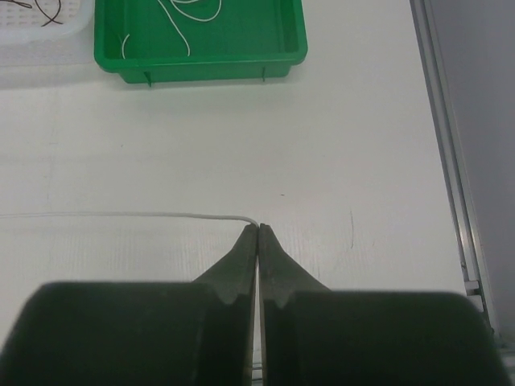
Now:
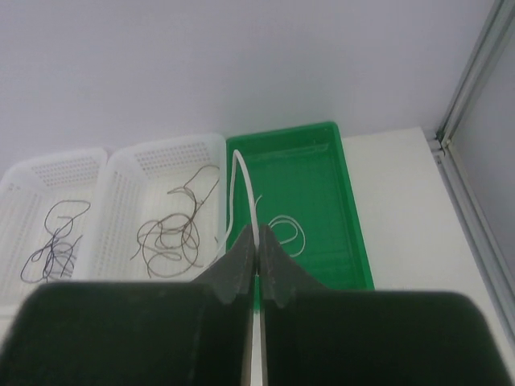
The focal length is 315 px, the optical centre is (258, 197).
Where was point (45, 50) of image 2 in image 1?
out of view
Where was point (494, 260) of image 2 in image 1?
[434, 52]
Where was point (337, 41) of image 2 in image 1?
out of view
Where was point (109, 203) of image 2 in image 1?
out of view
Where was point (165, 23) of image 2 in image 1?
out of view
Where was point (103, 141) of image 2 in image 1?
out of view
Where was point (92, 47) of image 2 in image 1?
out of view
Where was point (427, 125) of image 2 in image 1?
out of view
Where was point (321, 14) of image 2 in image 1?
out of view
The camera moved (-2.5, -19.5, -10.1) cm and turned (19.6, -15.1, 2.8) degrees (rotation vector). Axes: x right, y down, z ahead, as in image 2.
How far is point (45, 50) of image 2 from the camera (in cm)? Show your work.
Same point in image 1: out of view, so can't triangulate
Depth ≈ 50.5 cm
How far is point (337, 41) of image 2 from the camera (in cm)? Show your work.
Same point in image 1: out of view, so can't triangulate
Depth ≈ 52.0 cm
